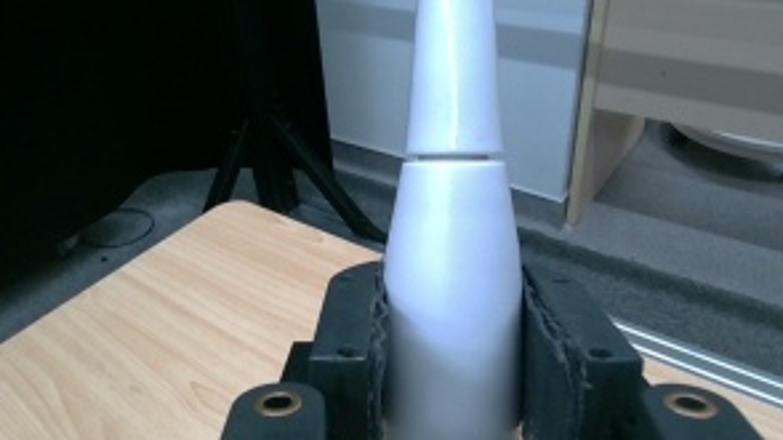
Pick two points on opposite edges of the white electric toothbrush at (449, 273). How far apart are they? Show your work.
Actual size ≈ 2.2 cm
Opposite edges: (384, 273), (520, 275)
Apparent size = √((520 - 384)² + (275 - 273)²) = 136 px
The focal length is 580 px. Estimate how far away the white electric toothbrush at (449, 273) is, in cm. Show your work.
Depth = focal length · actual size / apparent size = 580 · 2.2 / 136 = 9.4 cm
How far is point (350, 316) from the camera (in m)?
0.085
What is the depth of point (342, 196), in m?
1.425
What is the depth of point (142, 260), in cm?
50.4
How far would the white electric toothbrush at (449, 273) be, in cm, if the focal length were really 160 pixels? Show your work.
Depth = focal length · actual size / apparent size = 160 · 2.2 / 136 = 2.6 cm
